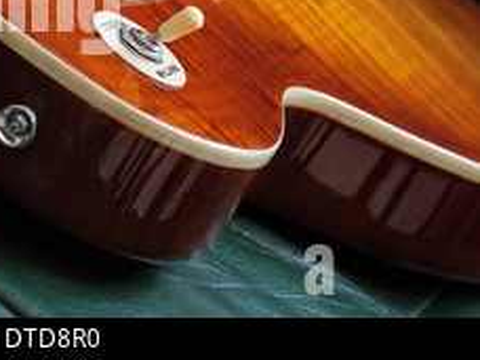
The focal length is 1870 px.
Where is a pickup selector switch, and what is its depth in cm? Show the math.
Pixel: (148, 43)
Edge pixels: (95, 30), (180, 64)
Size in the image = √((180 - 95)² + (64 - 30)²) = 92 px
Actual size ≈ 2.6 cm
Distance = focal length · actual size / size in the image = 1870 · 2.6 / 92 = 52.8 cm
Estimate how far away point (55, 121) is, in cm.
51.4
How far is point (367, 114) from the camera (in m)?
0.58
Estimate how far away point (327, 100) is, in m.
0.58
